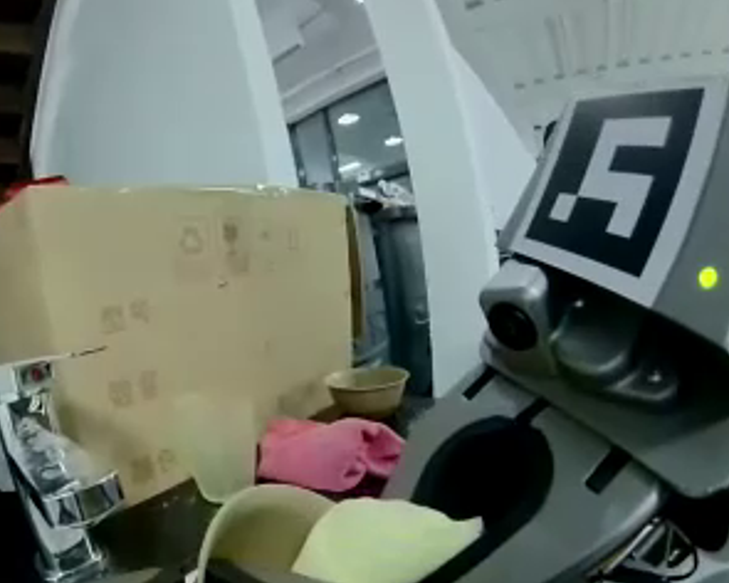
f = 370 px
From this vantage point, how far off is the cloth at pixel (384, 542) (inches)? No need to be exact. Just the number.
4

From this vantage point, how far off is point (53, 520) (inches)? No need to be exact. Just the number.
4

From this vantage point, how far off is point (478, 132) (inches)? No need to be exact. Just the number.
61

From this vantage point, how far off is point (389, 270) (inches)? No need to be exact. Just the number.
70

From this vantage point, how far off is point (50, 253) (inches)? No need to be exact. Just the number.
9

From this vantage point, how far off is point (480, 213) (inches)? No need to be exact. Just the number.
57

